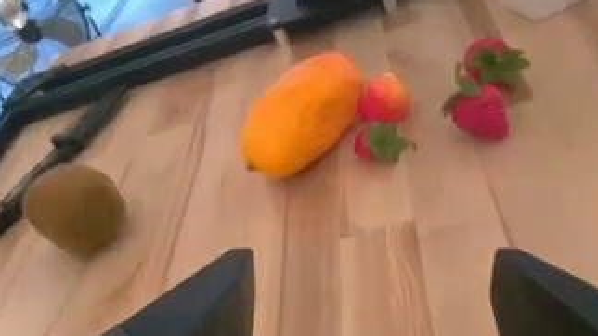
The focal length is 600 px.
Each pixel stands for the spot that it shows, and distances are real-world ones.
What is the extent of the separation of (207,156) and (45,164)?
0.574ft

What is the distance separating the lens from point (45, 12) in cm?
326.9

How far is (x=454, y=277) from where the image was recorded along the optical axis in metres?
0.289

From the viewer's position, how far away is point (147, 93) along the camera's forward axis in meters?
0.611

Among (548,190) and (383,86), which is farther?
(383,86)

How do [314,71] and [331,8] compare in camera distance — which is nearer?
[314,71]

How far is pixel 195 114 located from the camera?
20.91 inches

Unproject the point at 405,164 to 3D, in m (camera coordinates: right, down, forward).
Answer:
(0.066, -0.002, 0.369)

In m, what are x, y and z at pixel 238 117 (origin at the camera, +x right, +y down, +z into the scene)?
(-0.049, -0.041, 0.495)

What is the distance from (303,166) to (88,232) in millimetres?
153

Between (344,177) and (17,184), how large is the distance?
31.0 centimetres

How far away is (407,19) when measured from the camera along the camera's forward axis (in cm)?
51.9

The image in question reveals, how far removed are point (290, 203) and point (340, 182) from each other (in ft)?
0.113

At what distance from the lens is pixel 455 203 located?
32.7 centimetres

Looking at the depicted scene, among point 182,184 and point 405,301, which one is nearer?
point 405,301

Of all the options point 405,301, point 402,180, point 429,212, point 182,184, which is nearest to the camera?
point 405,301

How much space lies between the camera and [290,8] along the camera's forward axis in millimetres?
578

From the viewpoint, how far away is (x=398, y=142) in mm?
377

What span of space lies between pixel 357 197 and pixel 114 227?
176mm

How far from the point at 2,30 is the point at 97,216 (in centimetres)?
319.8

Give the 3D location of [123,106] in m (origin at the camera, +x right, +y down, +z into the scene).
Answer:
(-0.174, -0.061, 0.608)

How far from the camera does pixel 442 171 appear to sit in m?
0.350

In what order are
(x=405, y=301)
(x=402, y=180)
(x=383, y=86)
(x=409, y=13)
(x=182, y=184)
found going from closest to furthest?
(x=405, y=301)
(x=402, y=180)
(x=383, y=86)
(x=182, y=184)
(x=409, y=13)
